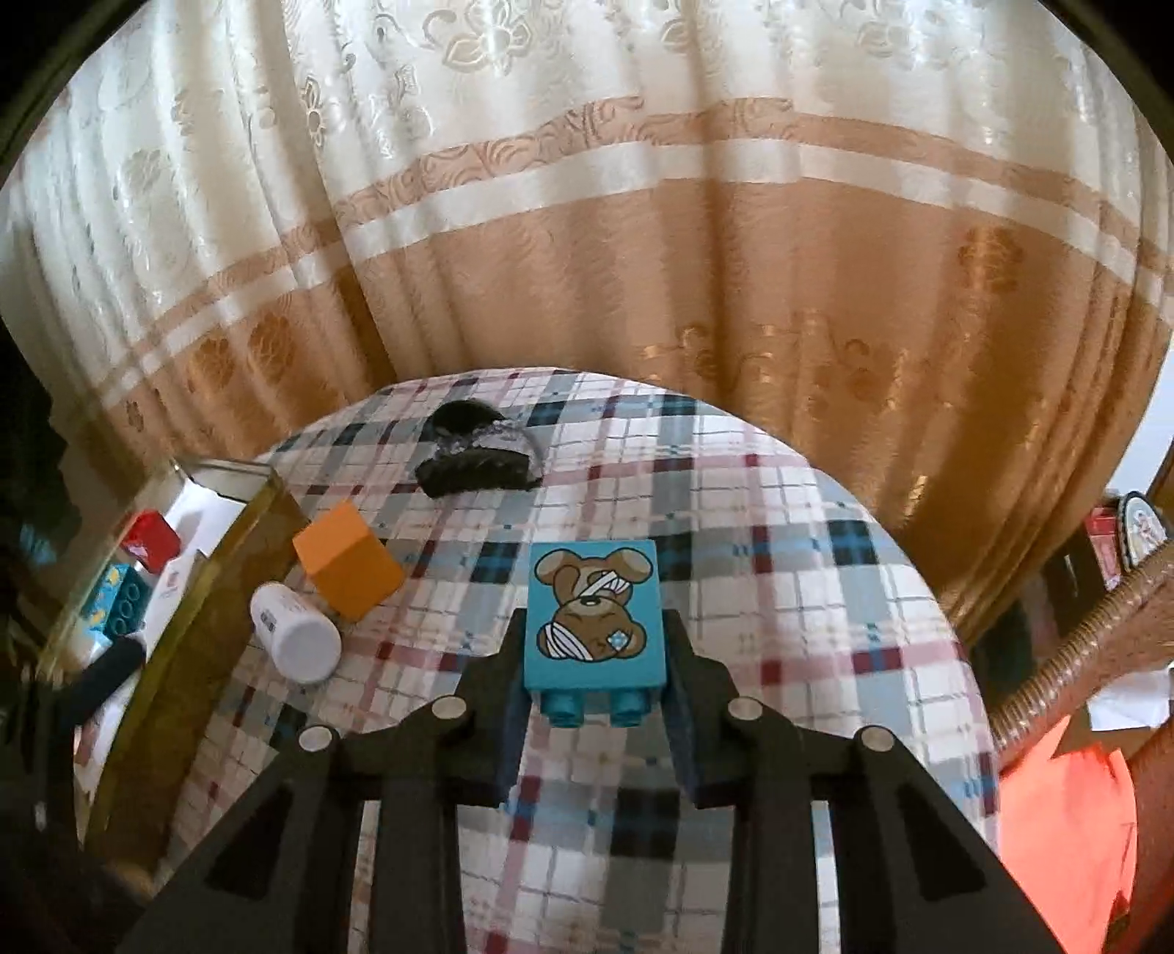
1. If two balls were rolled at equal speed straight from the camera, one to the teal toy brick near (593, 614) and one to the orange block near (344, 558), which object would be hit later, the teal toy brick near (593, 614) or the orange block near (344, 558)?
the orange block
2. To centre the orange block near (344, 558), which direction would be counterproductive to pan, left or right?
right
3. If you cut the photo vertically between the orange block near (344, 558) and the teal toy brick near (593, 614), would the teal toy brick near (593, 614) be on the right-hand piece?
yes
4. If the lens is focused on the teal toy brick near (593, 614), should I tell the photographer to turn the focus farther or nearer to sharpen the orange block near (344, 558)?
farther
